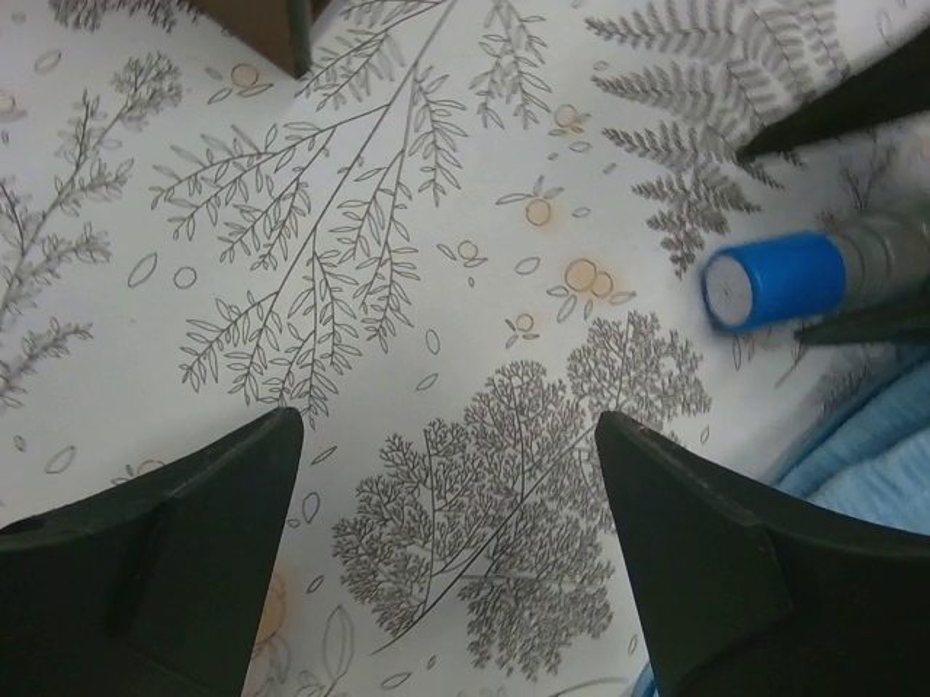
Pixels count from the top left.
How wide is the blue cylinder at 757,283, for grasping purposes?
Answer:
0.025 meters
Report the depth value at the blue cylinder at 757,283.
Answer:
0.164 meters
